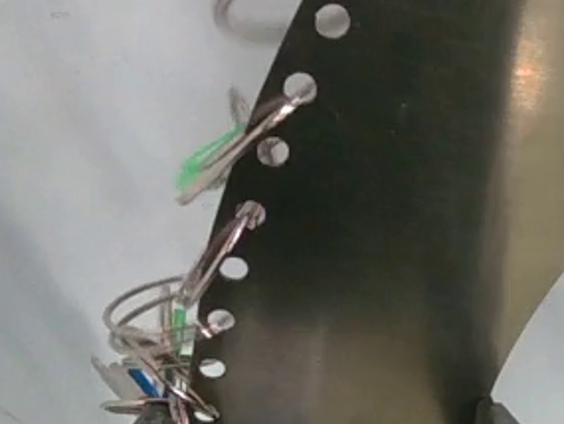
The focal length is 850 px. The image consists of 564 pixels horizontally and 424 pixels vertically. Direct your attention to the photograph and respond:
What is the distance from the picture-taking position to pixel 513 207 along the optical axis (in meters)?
0.13

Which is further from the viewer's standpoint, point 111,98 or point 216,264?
point 111,98

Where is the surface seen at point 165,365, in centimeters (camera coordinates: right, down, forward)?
(-1.9, 2.5, 13.8)

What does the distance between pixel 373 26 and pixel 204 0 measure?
0.533ft

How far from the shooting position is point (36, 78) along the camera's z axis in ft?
0.85

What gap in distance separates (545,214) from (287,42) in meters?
0.05

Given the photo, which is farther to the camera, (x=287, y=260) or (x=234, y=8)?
(x=234, y=8)

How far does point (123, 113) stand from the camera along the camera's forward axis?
26.2 centimetres

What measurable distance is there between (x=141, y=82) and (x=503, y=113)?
16.0cm

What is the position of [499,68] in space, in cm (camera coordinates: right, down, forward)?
(3.1, -2.0, 12.3)

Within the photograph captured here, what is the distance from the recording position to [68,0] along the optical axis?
0.871 ft

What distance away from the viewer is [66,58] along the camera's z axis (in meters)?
0.26

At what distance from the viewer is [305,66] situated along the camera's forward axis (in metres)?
0.12

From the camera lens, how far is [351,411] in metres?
0.14

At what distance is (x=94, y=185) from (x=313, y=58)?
14.5cm

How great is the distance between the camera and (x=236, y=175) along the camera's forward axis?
0.13m

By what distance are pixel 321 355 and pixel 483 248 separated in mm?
31

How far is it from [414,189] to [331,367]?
0.107ft

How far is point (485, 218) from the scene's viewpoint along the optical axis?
0.430ft

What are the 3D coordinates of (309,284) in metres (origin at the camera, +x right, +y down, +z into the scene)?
(0.005, 0.012, 0.134)
